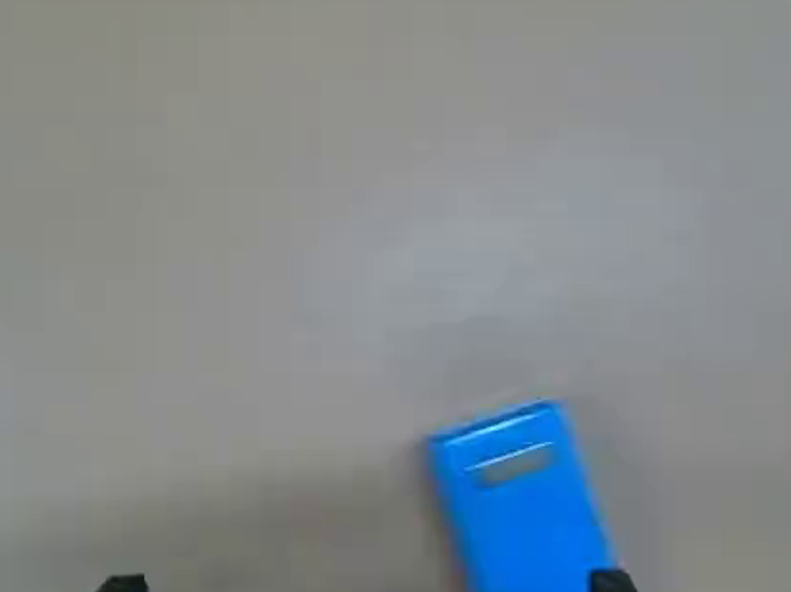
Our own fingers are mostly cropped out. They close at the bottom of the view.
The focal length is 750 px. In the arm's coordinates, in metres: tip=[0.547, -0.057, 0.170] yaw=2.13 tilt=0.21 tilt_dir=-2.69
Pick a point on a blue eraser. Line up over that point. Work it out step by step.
Blue eraser: pixel (510, 475)
Spot straight below the gripper: (389, 480)
Offset right in the image ~ 0.048 m
Offset up in the image ~ 0.005 m
Image right, in the arm's axes = (cos(yaw), sin(yaw)) = (cos(2.13), sin(2.13)) = (-0.531, 0.848)
Image up, in the arm's axes = (-sin(yaw), cos(yaw)) = (-0.848, -0.531)
Move = offset right * image right + offset up * image up = 0.048 * (-0.531, 0.848) + 0.005 * (-0.848, -0.531) = (-0.030, 0.038) m
Target = tip + move = (0.547, -0.057) + (-0.030, 0.038) = (0.517, -0.019) m
Distance to move = sqrt((-0.030)**2 + 0.038**2) = 0.048 m
Lined up to begin with (within 0.02 m)? 0.048 >= 0.02, so no
